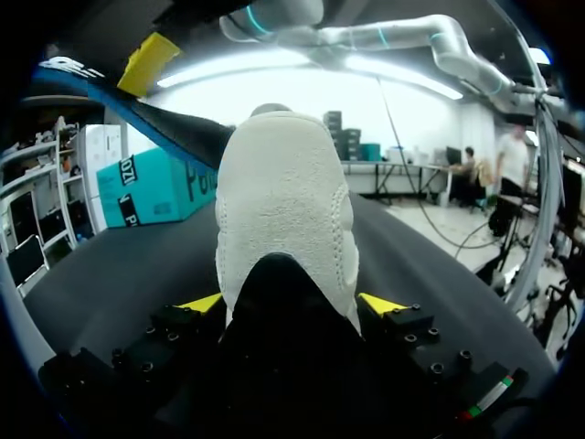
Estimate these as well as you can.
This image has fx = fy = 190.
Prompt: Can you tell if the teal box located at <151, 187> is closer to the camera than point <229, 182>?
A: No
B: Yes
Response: A

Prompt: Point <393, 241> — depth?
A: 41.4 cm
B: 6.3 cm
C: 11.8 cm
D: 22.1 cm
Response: D

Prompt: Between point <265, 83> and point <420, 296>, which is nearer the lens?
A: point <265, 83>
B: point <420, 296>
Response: B

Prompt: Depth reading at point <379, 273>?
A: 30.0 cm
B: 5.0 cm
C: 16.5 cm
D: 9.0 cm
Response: C

